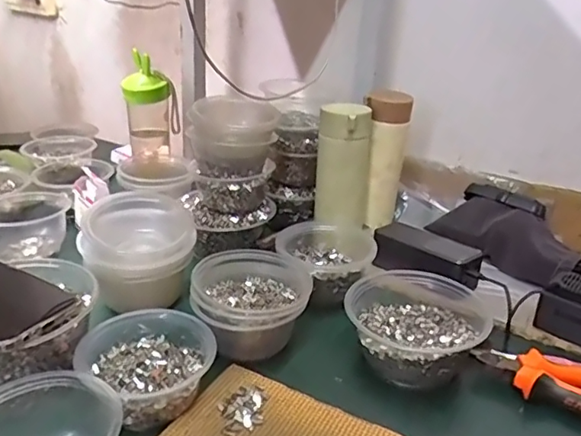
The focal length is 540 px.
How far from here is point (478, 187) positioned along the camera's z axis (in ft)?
2.47

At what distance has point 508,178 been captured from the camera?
761 millimetres

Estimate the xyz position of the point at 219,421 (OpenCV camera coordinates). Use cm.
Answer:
(-5.9, 16.9, 44.8)

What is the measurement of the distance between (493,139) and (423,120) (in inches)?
4.96

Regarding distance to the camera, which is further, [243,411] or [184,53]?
[184,53]

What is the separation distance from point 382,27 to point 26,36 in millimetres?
915

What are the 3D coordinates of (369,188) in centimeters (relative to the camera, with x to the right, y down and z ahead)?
(10.5, -3.9, 71.6)

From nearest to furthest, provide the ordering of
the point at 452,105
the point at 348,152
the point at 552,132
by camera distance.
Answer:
the point at 348,152 → the point at 552,132 → the point at 452,105

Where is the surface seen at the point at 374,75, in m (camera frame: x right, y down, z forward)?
(0.117, -0.197, 0.747)

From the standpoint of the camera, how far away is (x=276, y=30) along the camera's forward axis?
91.3 centimetres

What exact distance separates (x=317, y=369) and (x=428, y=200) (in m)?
0.40

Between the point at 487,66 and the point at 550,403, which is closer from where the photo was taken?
the point at 550,403

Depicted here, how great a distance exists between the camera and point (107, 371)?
1.483ft

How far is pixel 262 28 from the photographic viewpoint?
0.92 metres

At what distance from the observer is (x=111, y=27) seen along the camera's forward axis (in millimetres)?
1095

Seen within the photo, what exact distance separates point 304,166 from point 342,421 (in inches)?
15.10

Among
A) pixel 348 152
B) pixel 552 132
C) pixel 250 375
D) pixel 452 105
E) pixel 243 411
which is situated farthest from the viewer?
pixel 452 105

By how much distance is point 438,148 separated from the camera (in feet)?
3.06

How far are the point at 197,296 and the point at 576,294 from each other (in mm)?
380

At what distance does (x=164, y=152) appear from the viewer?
89.9 cm

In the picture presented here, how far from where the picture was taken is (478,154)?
886 mm

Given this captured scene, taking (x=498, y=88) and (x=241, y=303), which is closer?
(x=241, y=303)

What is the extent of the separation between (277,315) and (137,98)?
49.0cm
